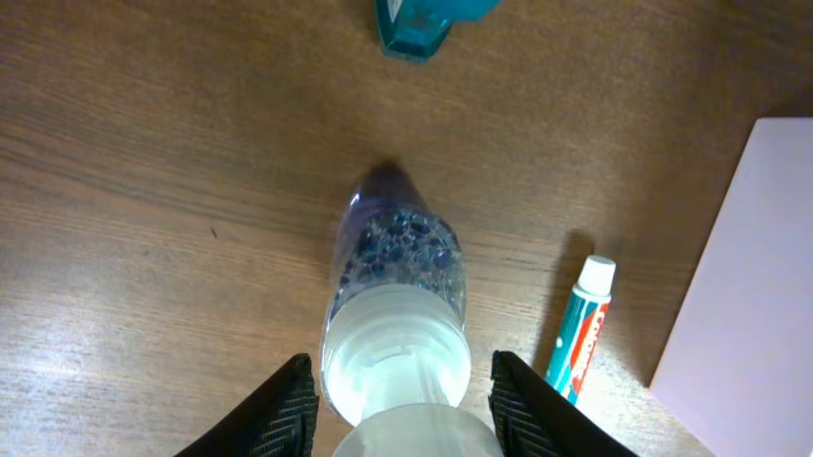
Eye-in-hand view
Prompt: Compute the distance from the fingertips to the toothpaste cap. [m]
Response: 0.180 meters

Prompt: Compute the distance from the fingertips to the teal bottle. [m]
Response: 0.134 meters

